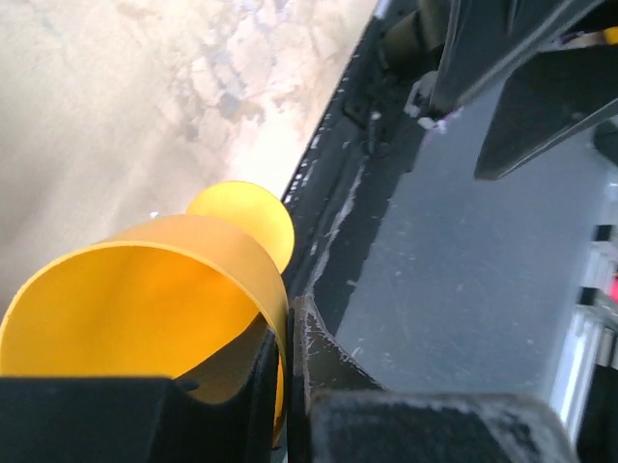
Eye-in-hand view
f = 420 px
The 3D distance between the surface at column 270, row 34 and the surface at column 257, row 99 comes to 7.1 cm.
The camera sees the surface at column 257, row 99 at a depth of 40.5 cm.
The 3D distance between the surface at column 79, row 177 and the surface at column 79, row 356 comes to 23.5 cm.
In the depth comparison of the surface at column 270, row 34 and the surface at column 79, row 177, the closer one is the surface at column 79, row 177.
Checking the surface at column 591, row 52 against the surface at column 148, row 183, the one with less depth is the surface at column 591, row 52.
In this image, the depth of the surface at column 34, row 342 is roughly 12.1 cm.
